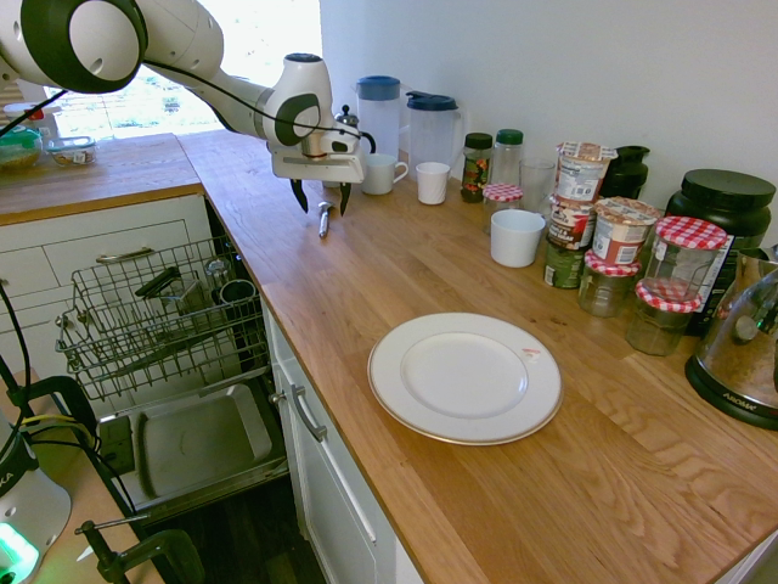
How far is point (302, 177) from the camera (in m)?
1.016
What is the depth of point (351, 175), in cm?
99.3
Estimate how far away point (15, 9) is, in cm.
43.0
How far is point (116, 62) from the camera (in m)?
0.469
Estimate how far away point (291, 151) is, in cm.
97.3
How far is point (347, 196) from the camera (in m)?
1.043
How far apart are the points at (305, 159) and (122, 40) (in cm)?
53.0
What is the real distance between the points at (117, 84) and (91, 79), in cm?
2.7
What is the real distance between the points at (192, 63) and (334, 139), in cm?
34.9
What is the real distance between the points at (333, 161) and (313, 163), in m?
0.045
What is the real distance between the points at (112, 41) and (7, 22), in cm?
8.8
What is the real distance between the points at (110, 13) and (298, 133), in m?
0.396
